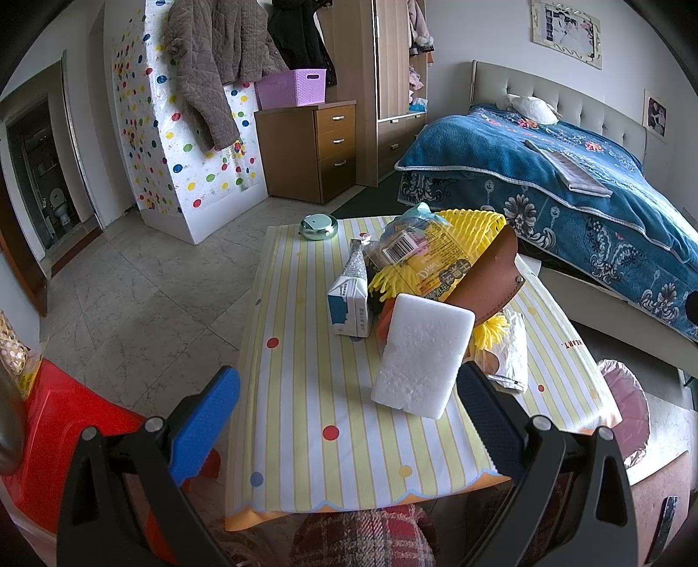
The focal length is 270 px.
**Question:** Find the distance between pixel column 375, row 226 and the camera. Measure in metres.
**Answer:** Looks like 0.479 m.

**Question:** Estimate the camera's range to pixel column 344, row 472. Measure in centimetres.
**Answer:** Approximately 19.2 cm.

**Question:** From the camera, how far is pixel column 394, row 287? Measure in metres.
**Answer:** Depth: 0.266 m.

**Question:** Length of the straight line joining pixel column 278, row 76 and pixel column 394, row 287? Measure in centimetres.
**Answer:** roughly 142.1 cm

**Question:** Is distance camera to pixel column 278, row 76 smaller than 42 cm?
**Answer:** No

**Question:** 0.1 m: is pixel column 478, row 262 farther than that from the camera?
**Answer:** Yes

